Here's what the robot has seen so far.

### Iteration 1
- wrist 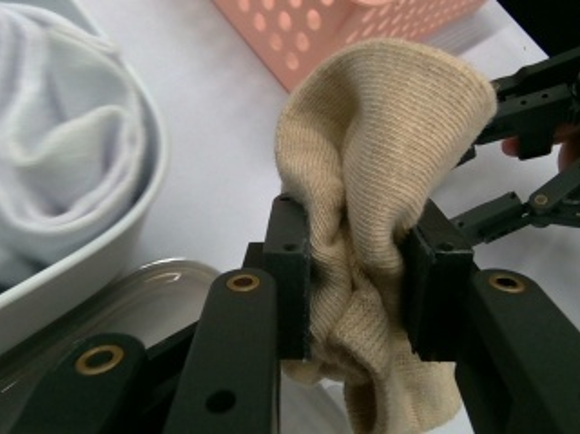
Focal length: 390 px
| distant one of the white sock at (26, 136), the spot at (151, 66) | The spot at (151, 66) |
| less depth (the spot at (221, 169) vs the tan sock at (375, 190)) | The tan sock at (375, 190) |
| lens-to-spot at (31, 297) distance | 0.096 metres |
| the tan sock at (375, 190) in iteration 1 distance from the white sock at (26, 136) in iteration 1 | 0.083 metres |

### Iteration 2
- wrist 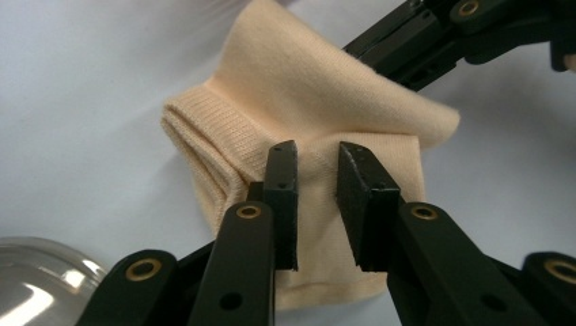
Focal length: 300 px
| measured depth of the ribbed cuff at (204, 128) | 0.089 metres |
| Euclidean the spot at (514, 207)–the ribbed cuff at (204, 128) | 0.150 metres |
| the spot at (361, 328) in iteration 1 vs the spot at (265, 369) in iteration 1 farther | The spot at (361, 328) in iteration 1 |
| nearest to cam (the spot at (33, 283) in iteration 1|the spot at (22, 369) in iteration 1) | The spot at (33, 283) in iteration 1 |
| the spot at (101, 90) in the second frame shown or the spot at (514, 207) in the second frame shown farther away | The spot at (514, 207) in the second frame shown |
